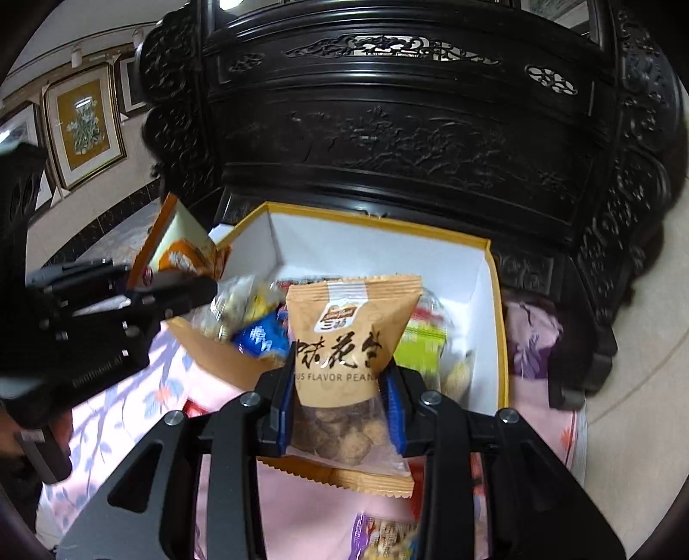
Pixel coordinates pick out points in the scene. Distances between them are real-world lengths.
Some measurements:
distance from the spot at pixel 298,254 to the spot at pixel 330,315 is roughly 31.4cm
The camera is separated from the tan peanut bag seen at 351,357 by 8.8cm.
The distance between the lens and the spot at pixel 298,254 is 41.0cm.
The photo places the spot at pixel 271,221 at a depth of 38.4cm.
